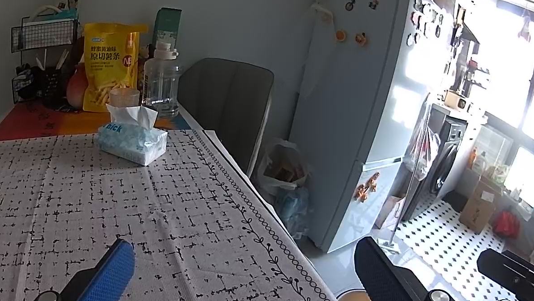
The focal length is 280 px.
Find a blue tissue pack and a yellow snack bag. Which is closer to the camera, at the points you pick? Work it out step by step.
Blue tissue pack: at (133, 143), depth ≈ 55.4 cm
Yellow snack bag: at (110, 73), depth ≈ 76.1 cm
Depths: 55.4 < 76.1
Answer: blue tissue pack
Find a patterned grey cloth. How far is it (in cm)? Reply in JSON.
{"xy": [72, 217], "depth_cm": 38.3}
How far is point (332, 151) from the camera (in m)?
1.342
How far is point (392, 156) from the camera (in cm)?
132.5
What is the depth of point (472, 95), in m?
2.203
